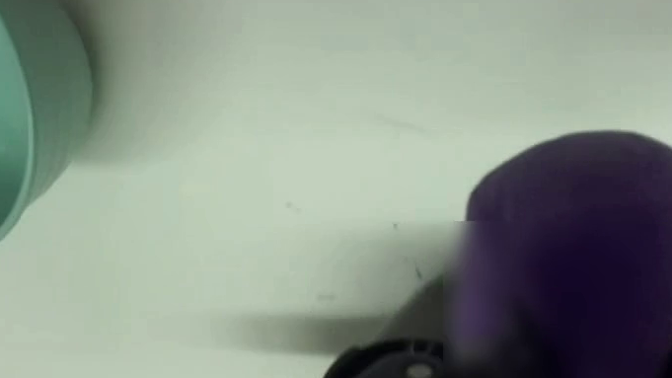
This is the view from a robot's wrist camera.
Checking: how far is the point at (623, 265) from my camera right now?
Answer: ~124 millimeters
For this image, determine the depth of the point at (489, 281).
Answer: ~140 millimeters
Depth of the point at (111, 114) from the viewer?
Answer: ~420 millimeters
Report the point-to-point distance between the point at (174, 289) and the point at (623, 265).
Answer: ~354 millimeters
Which is more close to camera, the point at (230, 227) or the point at (80, 293)?
Answer: the point at (230, 227)
Estimate, in the real 3D scene, the distance from the point at (230, 227) to the point at (111, 114).
Answer: ~89 millimeters
Measure the point at (489, 281) to the point at (375, 14), straight line.
Answer: ~222 millimeters
